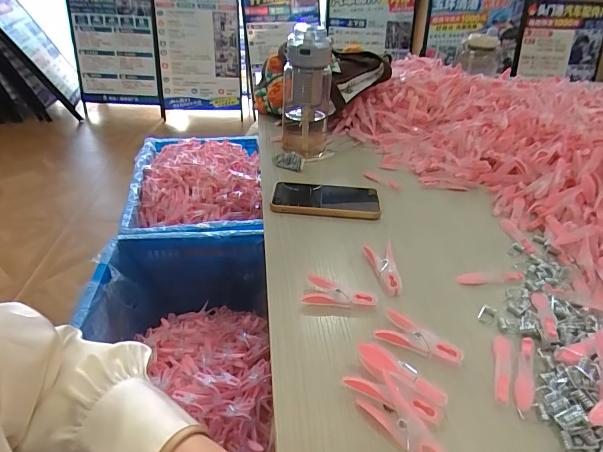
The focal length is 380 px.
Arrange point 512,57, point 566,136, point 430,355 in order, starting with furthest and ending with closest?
1. point 512,57
2. point 566,136
3. point 430,355

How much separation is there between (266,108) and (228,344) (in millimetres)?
552

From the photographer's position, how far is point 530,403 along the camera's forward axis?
0.315 meters

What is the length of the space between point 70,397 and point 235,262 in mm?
794

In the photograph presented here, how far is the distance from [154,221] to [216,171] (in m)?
0.258

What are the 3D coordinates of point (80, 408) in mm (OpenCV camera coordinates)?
(-161, 133, 276)

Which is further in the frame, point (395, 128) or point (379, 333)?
point (395, 128)

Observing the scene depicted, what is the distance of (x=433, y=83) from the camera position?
87.2 centimetres

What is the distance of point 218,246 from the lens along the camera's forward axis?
41.01 inches

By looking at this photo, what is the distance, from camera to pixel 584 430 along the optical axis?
0.289 meters

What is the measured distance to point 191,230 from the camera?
1.035 metres

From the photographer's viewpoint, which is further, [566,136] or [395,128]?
[395,128]

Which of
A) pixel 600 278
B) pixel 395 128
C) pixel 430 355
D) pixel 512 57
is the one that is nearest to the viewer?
pixel 430 355

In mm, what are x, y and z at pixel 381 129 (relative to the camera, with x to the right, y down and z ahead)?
(168, -202, 796)

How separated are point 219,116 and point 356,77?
2.197 m

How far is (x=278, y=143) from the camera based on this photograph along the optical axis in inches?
28.63

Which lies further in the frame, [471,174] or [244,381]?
[244,381]

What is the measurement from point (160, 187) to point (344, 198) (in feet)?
2.805

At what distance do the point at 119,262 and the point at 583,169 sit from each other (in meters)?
1.035

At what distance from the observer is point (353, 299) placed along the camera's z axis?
396 mm

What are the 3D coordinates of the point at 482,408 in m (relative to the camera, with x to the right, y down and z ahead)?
(0.150, 0.151, 0.313)

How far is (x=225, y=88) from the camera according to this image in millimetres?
2628

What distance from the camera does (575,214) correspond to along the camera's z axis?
527 millimetres
